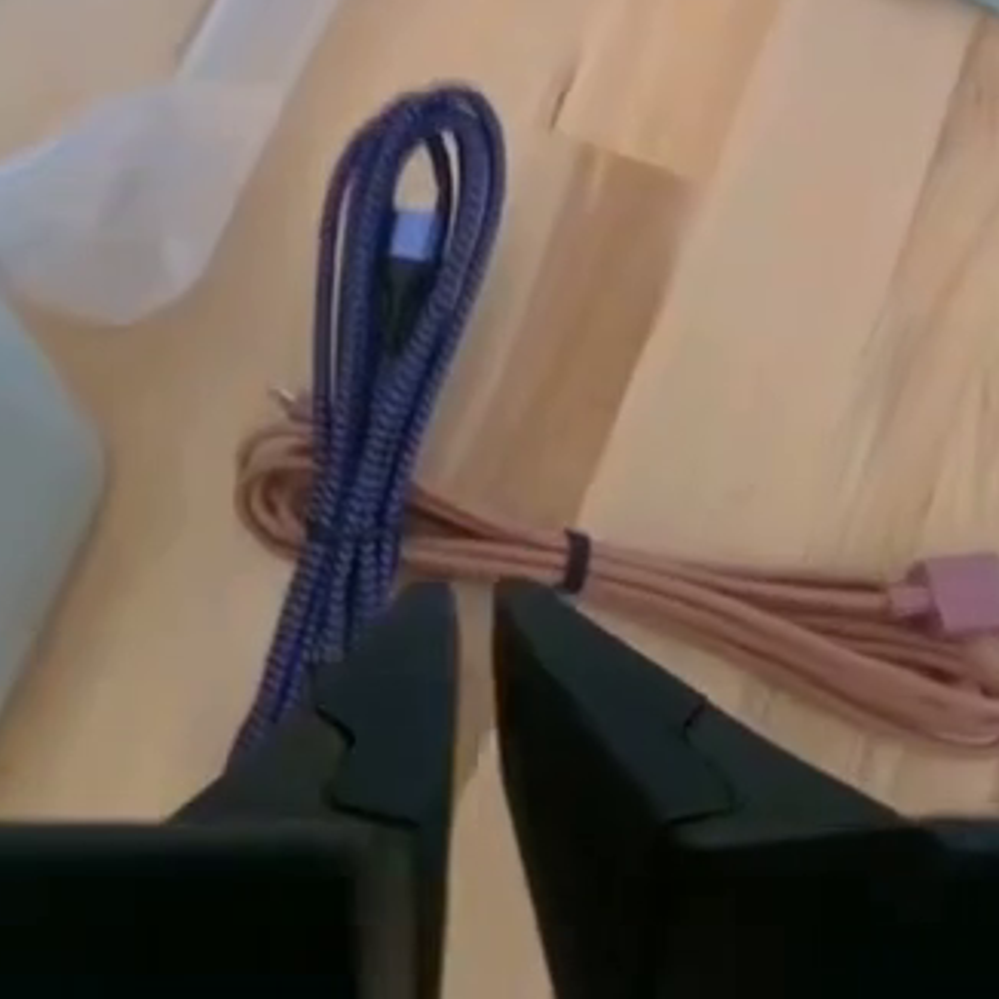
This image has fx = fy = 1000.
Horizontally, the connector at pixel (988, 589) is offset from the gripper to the right.
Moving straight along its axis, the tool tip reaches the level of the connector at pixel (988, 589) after 8.2 centimetres.
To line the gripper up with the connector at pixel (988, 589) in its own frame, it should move 11.1 centimetres to the right and 3.8 centimetres down.
